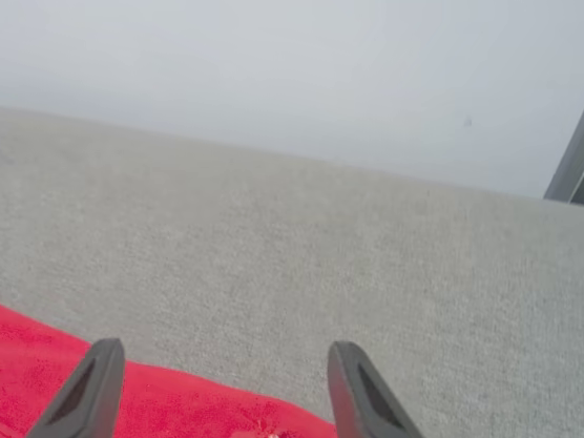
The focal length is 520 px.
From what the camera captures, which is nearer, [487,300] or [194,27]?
[487,300]

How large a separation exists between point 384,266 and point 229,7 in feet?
1.274

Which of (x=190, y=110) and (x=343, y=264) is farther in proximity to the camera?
(x=190, y=110)

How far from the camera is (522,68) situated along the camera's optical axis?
56.4 cm

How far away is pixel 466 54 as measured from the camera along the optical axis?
0.570 m

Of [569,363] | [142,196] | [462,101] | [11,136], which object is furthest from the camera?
[462,101]

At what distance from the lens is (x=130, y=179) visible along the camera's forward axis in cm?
41.7

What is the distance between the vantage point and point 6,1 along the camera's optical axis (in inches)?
26.45

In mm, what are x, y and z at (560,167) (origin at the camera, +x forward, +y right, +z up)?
(617, 287, 52)

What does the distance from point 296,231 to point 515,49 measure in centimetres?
32.6

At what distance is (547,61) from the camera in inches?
21.84

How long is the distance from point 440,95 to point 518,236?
0.857 feet

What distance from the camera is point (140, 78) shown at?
68.9 centimetres

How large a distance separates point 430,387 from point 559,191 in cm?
45.1

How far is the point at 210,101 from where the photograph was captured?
68.1 centimetres

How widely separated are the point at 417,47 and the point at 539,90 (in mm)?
127

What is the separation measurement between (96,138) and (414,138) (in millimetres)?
356

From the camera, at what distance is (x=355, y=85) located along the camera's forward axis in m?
0.620

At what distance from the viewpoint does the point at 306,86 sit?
0.637 m

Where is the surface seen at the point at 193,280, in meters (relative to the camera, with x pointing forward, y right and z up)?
(0.325, -0.062, -0.039)

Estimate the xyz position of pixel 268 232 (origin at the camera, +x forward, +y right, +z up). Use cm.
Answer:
(36.6, -1.7, -1.0)

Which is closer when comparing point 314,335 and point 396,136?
point 314,335

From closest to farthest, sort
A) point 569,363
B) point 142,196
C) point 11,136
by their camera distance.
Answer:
point 569,363 < point 142,196 < point 11,136
